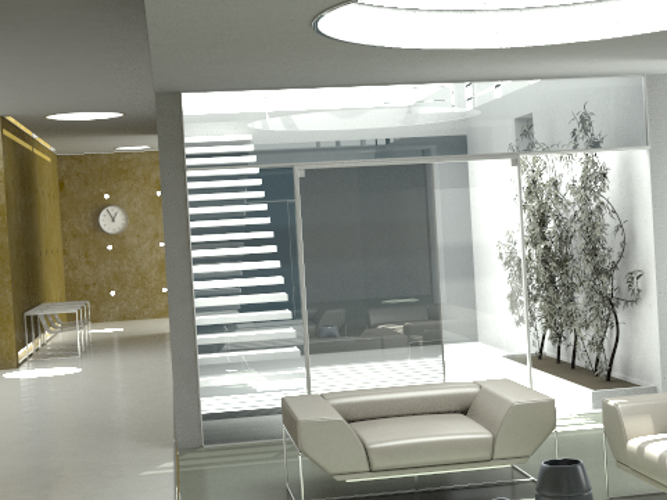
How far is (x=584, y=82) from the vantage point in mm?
9767

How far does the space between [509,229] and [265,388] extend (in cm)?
228

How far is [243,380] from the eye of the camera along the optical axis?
945 cm

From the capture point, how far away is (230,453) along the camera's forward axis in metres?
9.04

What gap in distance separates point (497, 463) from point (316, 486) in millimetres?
1331

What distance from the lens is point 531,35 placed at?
7.75 metres

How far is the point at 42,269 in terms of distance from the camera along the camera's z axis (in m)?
20.1

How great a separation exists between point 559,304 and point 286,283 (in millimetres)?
3067

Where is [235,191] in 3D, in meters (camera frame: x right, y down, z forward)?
(-0.75, -0.44, 9.42)

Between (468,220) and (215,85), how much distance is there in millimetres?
2226

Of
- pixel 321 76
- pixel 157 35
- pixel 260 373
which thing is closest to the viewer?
pixel 157 35

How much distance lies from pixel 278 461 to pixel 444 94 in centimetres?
315

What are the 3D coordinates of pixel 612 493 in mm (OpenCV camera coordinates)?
(1592, 1394, 6955)

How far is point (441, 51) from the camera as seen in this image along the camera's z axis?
7.90m

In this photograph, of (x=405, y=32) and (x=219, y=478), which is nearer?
(x=405, y=32)

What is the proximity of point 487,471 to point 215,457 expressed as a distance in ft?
7.03

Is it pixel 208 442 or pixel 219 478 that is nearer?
pixel 219 478

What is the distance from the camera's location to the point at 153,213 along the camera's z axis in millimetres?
24283

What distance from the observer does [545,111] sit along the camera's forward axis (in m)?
9.73

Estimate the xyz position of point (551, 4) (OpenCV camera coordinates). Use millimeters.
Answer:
(1375, -1550, 7710)

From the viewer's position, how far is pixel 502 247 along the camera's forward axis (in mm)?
9658

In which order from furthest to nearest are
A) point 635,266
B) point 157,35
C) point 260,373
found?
point 635,266
point 260,373
point 157,35
